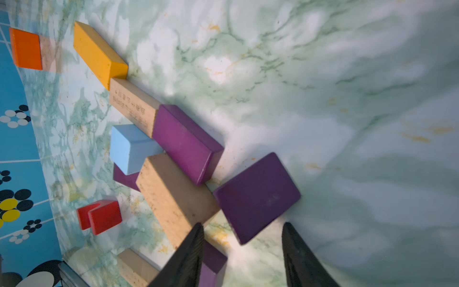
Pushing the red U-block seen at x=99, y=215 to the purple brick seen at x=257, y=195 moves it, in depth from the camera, closer
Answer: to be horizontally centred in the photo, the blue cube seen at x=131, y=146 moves right.
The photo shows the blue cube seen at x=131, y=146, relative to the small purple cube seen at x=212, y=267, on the left.
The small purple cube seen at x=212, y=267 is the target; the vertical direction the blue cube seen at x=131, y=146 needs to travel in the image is down.
